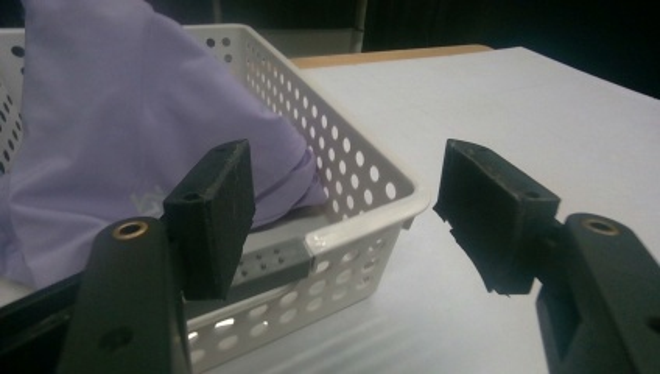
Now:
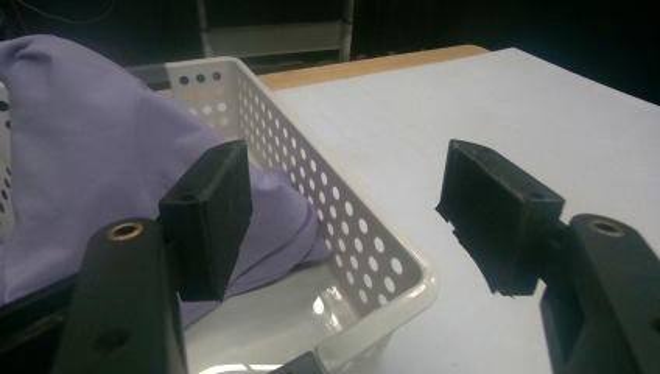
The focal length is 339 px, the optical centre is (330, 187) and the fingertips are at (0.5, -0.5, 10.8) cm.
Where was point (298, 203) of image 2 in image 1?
[297, 138]
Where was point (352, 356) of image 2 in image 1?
[350, 240]
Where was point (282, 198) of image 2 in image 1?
[282, 130]
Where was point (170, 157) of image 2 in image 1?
[176, 80]
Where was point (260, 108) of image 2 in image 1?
[267, 69]
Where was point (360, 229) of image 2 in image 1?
[356, 163]
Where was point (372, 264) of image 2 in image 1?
[367, 197]
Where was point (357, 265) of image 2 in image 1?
[352, 204]
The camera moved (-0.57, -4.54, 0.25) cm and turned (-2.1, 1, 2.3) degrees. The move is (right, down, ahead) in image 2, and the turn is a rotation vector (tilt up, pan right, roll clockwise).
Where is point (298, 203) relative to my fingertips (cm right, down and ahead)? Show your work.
In image 1: (297, 138)
Lens distortion: small
Corrected for the turn = (297, 138) rotated by (2.1, -1, -2.3) degrees = (289, 127)
Shift in y = 127 - 203 = -76 px
Pixels from centre = 127 - 187 = -60 px
Depth = (focal length * move down - pixels from centre * move ahead) / shift = (339 * (-4.54) - (-60) * 0.25) / (-76) = (-1539.06 - (-15)) / (-76) = -1524.06 / (-76) = 20.1 cm
Right of the camera = (x - centre x) * depth / focal length = (298 - 330) * 20.1 / 339 = -1.9 cm
Down from the camera = (y - centre y) * depth / focal length = (203 - 187) * 20.1 / 339 = 0.9 cm
Offset = (right, down, depth) - fingertips = (-1.9, 0.9, 20.1) - (0.5, -0.5, 10.8) = (-2.4, 1.4, 9.3) cm
Between the fingers? no
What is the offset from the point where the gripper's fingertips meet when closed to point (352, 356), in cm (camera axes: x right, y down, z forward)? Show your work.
In image 1: (350, 240)
Lens distortion: small
Corrected for the turn = (350, 240) rotated by (2.1, -1, -2.3) degrees = (346, 227)
Shift in y = 227 - 356 = -129 px
Pixels from centre = 227 - 187 = 40 px
Depth = (focal length * move down - pixels from centre * move ahead) / shift = (339 * (-4.54) - 40 * 0.25) / (-129) = (-1539.06 - 10) / (-129) = -1549.06 / (-129) = 12.0 cm
Right of the camera = (x - centre x) * depth / focal length = (352 - 330) * 12.0 / 339 = 0.8 cm
Down from the camera = (y - centre y) * depth / focal length = (356 - 187) * 12.0 / 339 = 6.0 cm
Offset = (right, down, depth) - fingertips = (0.8, 6.0, 12.0) - (0.5, -0.5, 10.8) = (0.3, 6.5, 1.2) cm
Between the fingers? no
